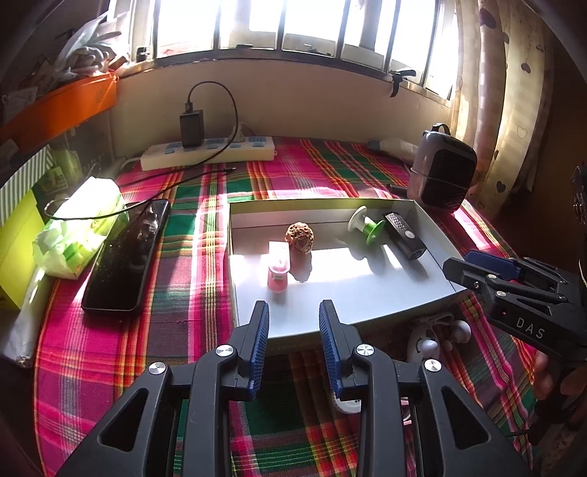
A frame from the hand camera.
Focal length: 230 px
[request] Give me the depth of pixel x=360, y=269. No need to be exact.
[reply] approx. 222 mm
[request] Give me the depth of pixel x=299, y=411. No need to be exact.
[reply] approx. 126 mm
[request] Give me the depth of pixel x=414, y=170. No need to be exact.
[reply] approx. 303 mm
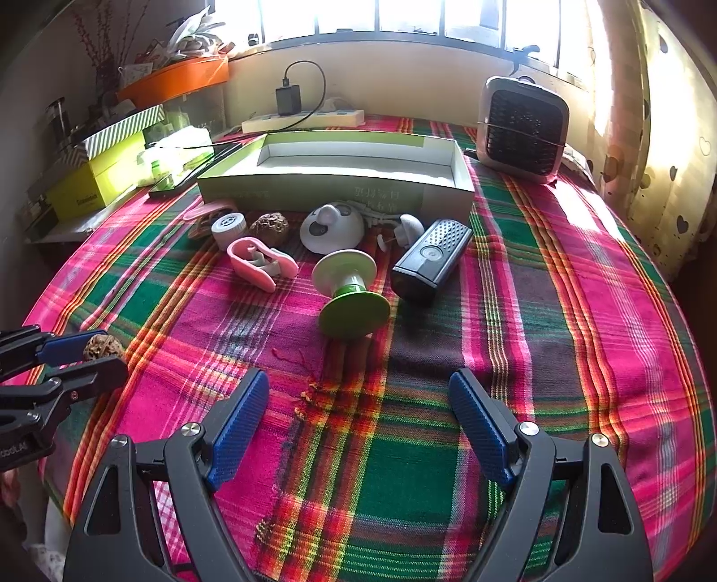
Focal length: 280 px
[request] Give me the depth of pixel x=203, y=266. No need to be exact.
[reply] approx. 180 mm
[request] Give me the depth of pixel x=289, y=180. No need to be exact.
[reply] approx. 197 mm
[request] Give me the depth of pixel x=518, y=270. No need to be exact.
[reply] approx. 171 mm
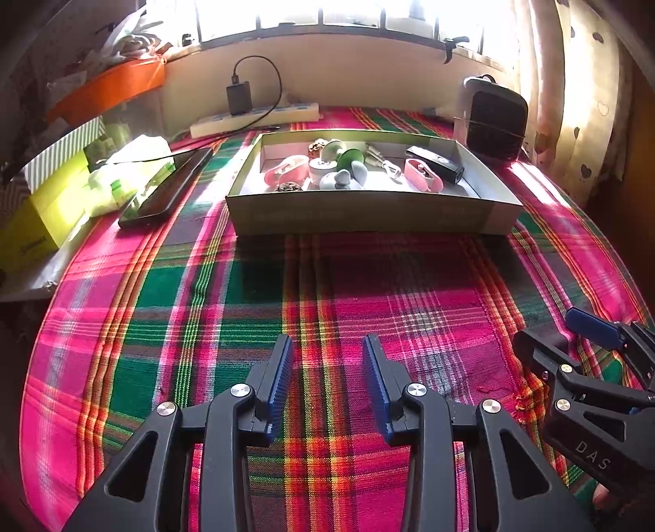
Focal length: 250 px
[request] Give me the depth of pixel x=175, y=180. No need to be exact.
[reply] approx. 250 mm
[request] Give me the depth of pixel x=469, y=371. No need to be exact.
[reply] approx. 116 mm
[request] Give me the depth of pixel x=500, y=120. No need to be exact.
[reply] approx. 243 mm
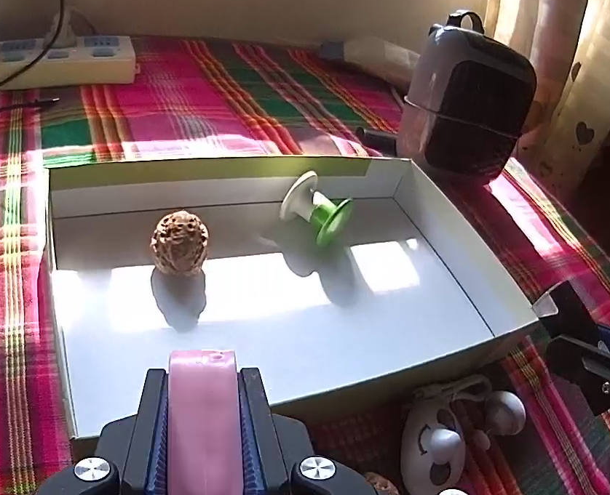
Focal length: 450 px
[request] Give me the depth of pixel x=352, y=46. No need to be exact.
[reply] approx. 536 mm
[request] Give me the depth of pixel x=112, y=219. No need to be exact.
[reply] approx. 230 mm
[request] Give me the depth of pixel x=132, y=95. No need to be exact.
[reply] approx. 349 mm
